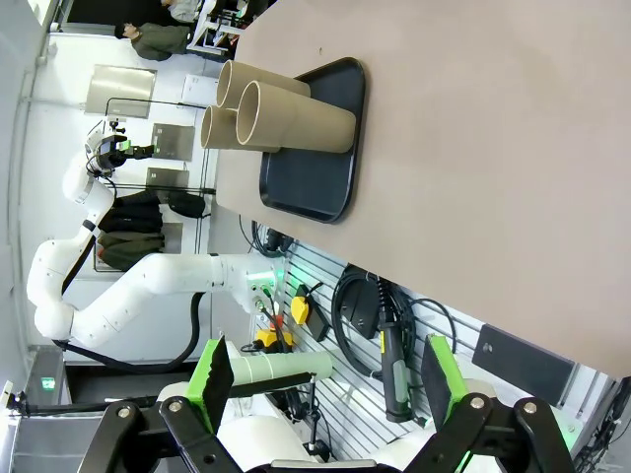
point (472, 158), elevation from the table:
0 mm
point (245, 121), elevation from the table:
150 mm
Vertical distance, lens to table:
312 mm
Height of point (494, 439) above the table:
223 mm
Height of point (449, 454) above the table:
246 mm
